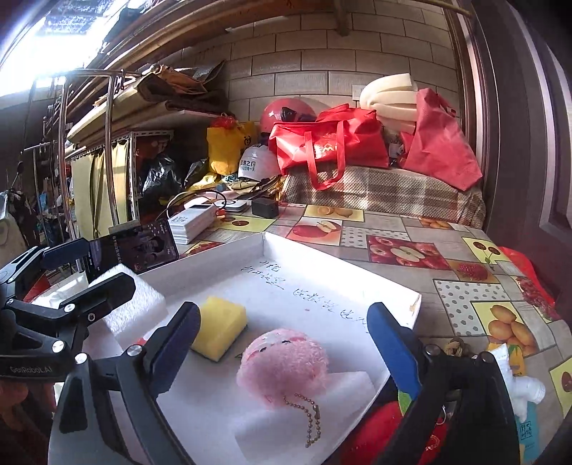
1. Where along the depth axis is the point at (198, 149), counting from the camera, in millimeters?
1039 millimeters.
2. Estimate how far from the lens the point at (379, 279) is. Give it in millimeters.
234 millimeters.
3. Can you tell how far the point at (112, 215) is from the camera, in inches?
28.7 inches.
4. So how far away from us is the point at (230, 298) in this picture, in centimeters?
25.9 centimeters.
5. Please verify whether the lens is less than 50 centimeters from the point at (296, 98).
No.
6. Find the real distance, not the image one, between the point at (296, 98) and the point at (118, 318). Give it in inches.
38.2 inches.
